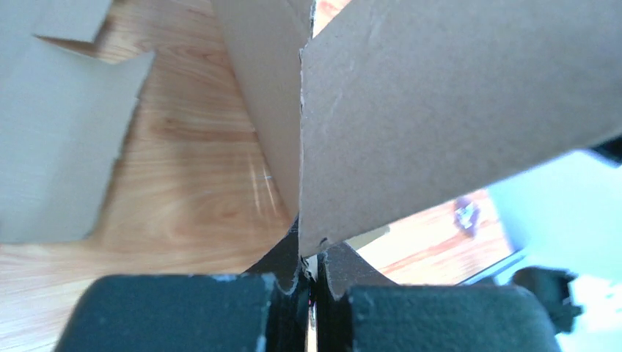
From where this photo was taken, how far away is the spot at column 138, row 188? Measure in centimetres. 29.2 cm.
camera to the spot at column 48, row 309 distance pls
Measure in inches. 9.0 in.
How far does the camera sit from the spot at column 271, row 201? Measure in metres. 0.374 m.
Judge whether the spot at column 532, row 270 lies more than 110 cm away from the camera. No.
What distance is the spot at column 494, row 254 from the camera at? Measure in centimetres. 65.5 cm.
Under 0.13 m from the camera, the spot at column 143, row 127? No.
